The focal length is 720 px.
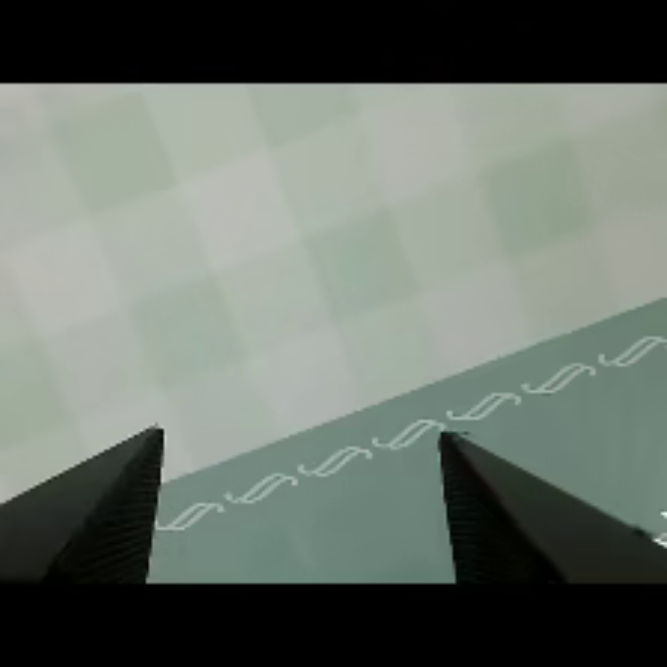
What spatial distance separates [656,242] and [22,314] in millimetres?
268

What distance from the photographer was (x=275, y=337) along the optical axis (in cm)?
30.3

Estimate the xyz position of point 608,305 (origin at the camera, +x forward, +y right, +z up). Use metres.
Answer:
(0.307, 0.128, 0.017)

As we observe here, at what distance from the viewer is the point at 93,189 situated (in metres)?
0.289

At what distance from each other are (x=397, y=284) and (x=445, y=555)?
4.95 inches

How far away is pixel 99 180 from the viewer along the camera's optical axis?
28.9 cm

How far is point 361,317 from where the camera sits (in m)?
0.303

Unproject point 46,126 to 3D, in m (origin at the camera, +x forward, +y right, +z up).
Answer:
(0.284, -0.105, 0.087)

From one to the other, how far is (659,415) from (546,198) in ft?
0.360

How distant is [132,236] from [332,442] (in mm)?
121

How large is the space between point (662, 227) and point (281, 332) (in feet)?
0.548

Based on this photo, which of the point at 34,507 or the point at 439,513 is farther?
the point at 439,513

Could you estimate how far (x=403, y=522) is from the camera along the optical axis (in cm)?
32.1

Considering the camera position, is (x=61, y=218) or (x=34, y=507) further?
(x=61, y=218)

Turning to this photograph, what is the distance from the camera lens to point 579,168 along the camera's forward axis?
0.972 ft

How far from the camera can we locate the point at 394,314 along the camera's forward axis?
30.4cm

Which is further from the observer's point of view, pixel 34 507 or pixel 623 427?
pixel 623 427

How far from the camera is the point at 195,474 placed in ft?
1.025

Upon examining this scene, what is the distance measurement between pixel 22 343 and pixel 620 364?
25.6 centimetres

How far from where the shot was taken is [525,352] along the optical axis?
30.9 centimetres

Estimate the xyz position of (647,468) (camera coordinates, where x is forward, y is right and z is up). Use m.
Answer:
(0.321, 0.151, -0.056)
